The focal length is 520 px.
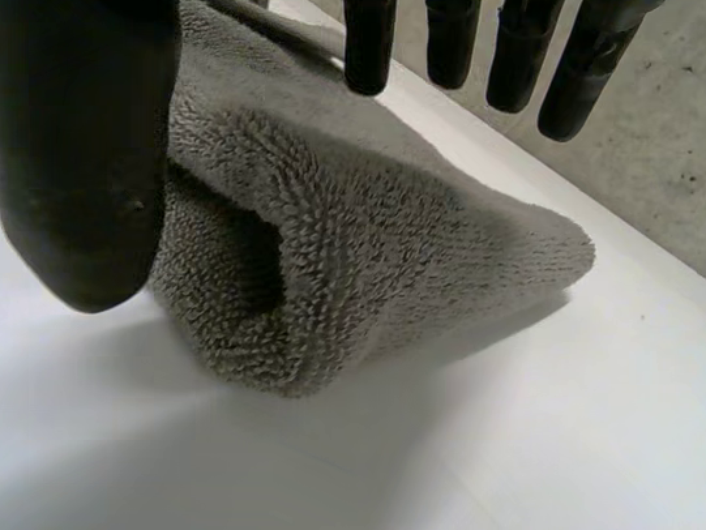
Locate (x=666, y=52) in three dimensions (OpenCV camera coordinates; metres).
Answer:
(0.343, -0.232, 0.547)

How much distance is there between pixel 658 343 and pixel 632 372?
0.204 ft

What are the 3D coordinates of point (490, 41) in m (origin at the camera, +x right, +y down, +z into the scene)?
(0.180, -0.294, 0.661)

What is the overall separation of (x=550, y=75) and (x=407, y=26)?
22.4 cm

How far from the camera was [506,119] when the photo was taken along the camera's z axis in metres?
0.665

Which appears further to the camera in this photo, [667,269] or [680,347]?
[667,269]

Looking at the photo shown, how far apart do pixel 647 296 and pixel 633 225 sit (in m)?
0.184

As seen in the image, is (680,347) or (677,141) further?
(677,141)

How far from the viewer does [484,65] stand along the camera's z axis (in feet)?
2.199

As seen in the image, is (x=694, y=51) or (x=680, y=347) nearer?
(x=680, y=347)

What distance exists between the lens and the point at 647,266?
0.500m

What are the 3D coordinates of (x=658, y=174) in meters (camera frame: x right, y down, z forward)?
(0.345, -0.103, 0.571)

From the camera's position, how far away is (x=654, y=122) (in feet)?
1.851

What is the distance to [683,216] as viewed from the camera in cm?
56.2

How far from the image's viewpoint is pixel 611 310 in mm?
393

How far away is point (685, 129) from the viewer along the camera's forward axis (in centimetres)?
54.8

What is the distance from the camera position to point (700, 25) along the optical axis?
0.525 metres

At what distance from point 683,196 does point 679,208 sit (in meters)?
0.013

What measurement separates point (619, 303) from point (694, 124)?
276mm

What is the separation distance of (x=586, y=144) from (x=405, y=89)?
23.0 centimetres

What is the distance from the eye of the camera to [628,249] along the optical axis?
1.689 feet
